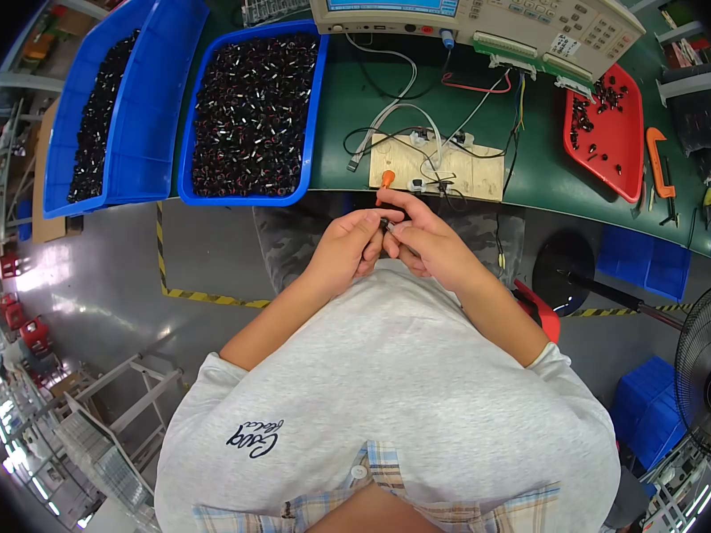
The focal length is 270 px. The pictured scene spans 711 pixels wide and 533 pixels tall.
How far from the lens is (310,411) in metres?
0.206

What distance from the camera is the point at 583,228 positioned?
40.35 inches

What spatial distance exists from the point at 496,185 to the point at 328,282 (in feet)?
0.919

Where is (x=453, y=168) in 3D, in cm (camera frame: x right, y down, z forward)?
(14.1, -14.3, 35.8)

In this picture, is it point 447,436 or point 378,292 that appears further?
point 378,292

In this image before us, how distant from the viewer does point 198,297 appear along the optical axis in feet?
4.235

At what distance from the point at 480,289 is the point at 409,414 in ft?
0.603

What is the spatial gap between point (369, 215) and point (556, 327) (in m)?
0.712

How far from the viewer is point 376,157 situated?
0.364m

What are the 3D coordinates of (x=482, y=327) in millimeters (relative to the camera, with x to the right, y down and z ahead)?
(175, 84, 342)

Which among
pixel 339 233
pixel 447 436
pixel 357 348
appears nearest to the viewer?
pixel 447 436

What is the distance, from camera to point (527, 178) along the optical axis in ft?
1.187

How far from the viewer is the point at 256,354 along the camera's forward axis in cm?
36.1

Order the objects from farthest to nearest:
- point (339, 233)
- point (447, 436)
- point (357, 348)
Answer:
point (339, 233) > point (357, 348) > point (447, 436)

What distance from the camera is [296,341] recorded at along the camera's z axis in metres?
0.297

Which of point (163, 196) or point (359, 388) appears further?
point (163, 196)

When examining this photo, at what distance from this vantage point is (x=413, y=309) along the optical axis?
319mm

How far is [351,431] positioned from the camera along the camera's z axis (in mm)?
179

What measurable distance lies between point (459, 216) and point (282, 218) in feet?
1.249

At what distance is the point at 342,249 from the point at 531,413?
27.6cm

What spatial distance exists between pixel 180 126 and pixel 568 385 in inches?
27.84

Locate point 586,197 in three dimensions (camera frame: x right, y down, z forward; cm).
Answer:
(41.9, -12.8, 35.2)

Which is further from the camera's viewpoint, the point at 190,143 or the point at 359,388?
the point at 190,143
